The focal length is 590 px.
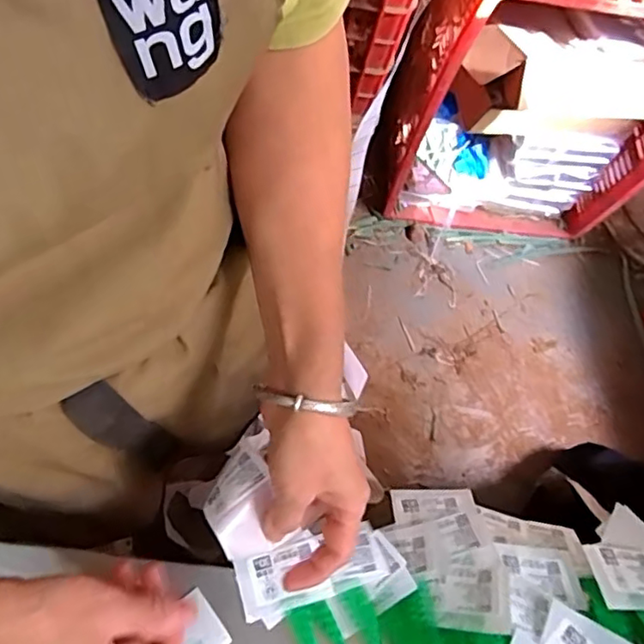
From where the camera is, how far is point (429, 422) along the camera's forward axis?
1.369 meters

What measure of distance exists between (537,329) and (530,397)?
0.173 metres

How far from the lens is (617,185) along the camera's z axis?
1.386m

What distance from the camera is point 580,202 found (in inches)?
58.14

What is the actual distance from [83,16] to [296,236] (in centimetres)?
18.4

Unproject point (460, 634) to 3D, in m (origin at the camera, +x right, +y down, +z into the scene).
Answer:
(0.081, 0.191, 0.398)

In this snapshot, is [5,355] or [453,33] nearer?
[5,355]

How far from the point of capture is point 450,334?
55.88 inches

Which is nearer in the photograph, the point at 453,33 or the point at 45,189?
the point at 45,189

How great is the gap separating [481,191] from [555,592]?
1097mm

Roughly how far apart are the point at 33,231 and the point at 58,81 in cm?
5.5

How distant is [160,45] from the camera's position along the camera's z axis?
0.180 metres

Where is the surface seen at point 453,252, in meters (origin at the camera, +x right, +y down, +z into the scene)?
(0.307, -0.183, 1.497)

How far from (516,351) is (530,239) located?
0.294m

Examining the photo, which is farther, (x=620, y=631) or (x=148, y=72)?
(x=620, y=631)

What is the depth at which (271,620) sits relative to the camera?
408 mm

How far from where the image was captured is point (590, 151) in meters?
1.316

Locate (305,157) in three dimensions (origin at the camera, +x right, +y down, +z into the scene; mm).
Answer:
(-12, -95, 328)

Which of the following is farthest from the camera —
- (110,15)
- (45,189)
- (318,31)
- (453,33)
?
(453,33)

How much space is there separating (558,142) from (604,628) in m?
1.099

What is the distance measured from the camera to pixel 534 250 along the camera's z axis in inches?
60.66

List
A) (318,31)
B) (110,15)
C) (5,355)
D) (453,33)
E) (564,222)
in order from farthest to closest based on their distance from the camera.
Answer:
(564,222)
(453,33)
(318,31)
(5,355)
(110,15)

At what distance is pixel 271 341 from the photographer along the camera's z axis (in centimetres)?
36.1
